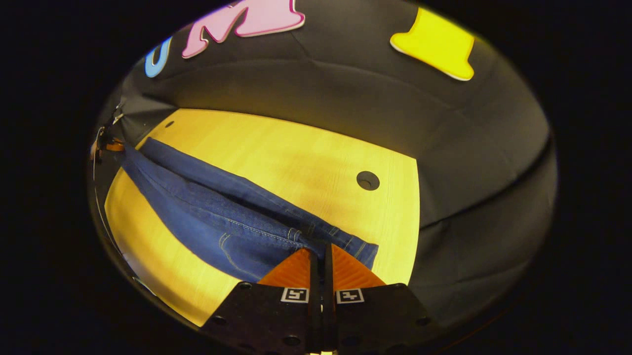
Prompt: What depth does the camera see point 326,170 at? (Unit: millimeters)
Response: 330 millimeters

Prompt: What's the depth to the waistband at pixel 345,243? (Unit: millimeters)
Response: 245 millimeters

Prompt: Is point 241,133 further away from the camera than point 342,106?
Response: Yep

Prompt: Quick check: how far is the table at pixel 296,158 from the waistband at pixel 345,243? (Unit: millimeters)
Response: 225 millimeters

